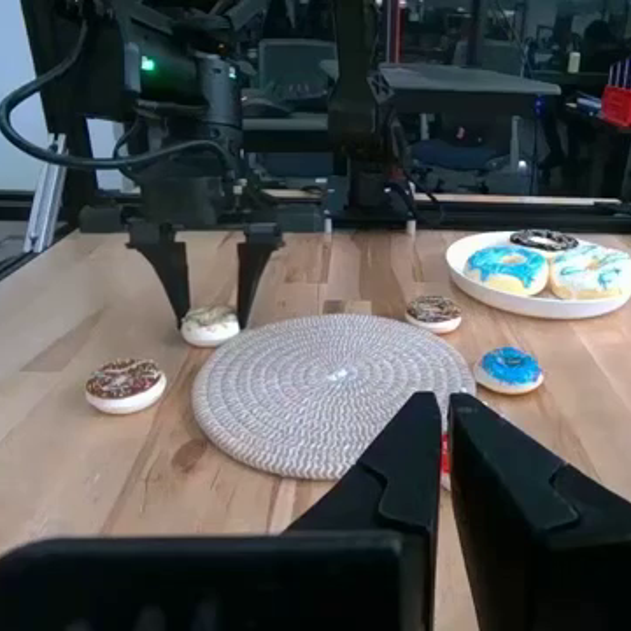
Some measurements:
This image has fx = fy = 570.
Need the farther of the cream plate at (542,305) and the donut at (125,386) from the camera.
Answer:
cream plate
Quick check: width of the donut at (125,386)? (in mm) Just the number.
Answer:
51
